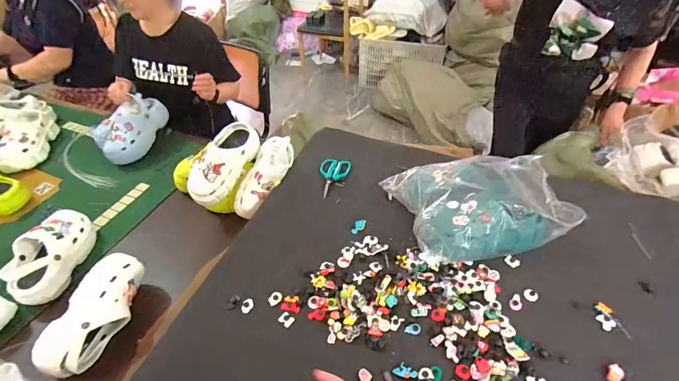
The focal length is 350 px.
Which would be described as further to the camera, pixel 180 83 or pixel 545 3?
pixel 180 83

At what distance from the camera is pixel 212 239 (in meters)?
1.020

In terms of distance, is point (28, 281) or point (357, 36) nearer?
point (28, 281)

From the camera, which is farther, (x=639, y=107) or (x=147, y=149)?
(x=639, y=107)

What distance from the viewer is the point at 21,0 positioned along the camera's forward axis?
1.384m

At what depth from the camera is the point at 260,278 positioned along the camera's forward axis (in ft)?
2.406

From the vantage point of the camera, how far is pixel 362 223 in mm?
851

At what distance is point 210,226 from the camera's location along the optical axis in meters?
1.034

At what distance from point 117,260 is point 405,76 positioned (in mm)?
2044

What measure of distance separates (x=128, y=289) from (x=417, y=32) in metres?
2.360

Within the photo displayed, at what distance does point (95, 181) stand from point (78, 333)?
1.638ft

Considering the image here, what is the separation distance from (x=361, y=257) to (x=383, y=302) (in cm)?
12.0

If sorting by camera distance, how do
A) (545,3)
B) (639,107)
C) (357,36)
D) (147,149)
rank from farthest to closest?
(357,36), (639,107), (147,149), (545,3)

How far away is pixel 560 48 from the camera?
110.7cm

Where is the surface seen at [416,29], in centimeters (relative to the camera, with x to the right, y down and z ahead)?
(53.4, -111.6, 243.8)

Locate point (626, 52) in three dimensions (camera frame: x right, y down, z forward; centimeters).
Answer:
(91.5, -44.1, 112.2)

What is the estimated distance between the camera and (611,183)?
39.71 inches

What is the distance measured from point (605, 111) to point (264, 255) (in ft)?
4.079

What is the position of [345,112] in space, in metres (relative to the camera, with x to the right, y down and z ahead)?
(0.044, -0.577, 2.589)

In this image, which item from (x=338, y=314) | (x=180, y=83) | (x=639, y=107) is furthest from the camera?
(x=639, y=107)

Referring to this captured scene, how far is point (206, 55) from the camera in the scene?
52.10 inches

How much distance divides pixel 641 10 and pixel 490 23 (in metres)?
1.171

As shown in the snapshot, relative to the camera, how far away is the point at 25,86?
1382 millimetres
